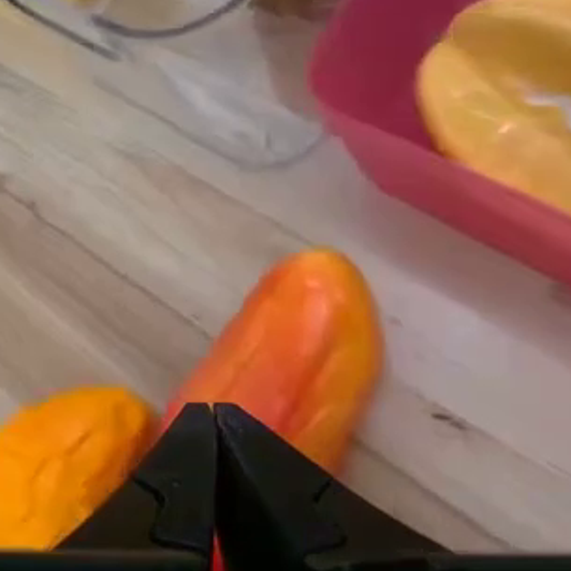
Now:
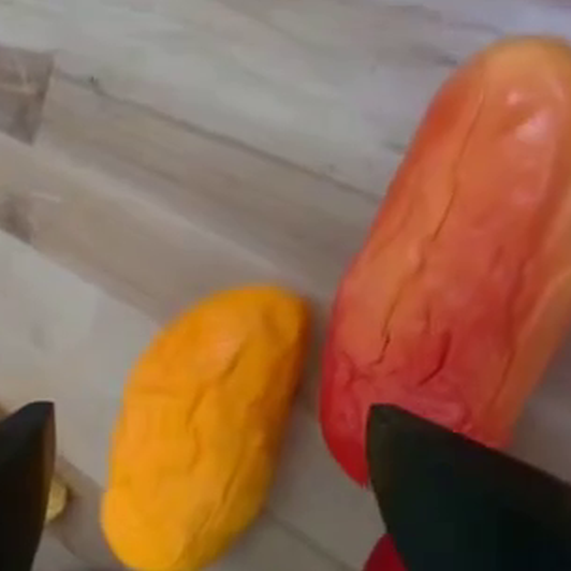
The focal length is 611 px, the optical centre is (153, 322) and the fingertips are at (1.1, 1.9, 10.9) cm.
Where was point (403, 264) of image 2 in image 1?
[221, 381]
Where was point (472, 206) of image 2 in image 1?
[272, 349]
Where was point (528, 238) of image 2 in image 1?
[304, 377]
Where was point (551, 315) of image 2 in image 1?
[313, 437]
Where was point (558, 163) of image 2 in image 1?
[329, 332]
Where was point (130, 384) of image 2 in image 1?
out of view
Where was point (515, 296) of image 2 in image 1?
[291, 415]
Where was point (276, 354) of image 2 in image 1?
[116, 443]
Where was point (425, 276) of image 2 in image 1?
[234, 390]
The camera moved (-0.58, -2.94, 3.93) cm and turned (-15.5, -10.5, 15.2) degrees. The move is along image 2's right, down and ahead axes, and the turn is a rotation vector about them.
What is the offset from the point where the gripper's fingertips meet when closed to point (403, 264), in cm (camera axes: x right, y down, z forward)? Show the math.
Match in image 1: (221, 381)
Lens distortion: small
Without the rotation = (221, 381) rotated by (15.5, 10.5, -15.2) degrees = (331, 178)
Shift in y = 178 - 264 = -86 px
Pixels from centre = 178 - 322 = -144 px
Depth = (focal length * move down - pixels from centre * move ahead) / shift = (611 * (-2.94) - (-144) * 3.93) / (-86) = (-1796.34 - (-565.92)) / (-86) = -1230.42 / (-86) = 14.3 cm
Right of the camera = (x - centre x) * depth / focal length = (403 - 153) * 14.3 / 611 = 5.9 cm
Down from the camera = (y - centre y) * depth / focal length = (264 - 322) * 14.3 / 611 = -1.4 cm
Offset = (right, down, depth) - fingertips = (5.9, -1.4, 14.3) - (1.1, 1.9, 10.9) = (4.8, -3.3, 3.4) cm
Would the fingertips close on that exact spot? no
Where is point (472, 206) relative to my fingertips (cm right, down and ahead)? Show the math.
Match in image 1: (272, 349)
Lens distortion: small
Without the rotation = (272, 349) rotated by (15.5, 10.5, -15.2) degrees = (380, 128)
Shift in x = 380 - 472 = -92 px
Pixels from centre = 380 - 153 = 227 px
Depth = (focal length * move right - pixels from centre * move ahead) / shift = (611 * (-0.58) - 227 * 3.93) / (-92) = (-354.38 - 892.11) / (-92) = -1246.49 / (-92) = 13.5 cm
Right of the camera = (x - centre x) * depth / focal length = (472 - 153) * 13.5 / 611 = 7.0 cm
Down from the camera = (y - centre y) * depth / focal length = (206 - 322) * 13.5 / 611 = -2.6 cm
Offset = (right, down, depth) - fingertips = (7.0, -2.6, 13.5) - (1.1, 1.9, 10.9) = (5.9, -4.5, 2.6) cm
Would the fingertips close on that exact spot? no
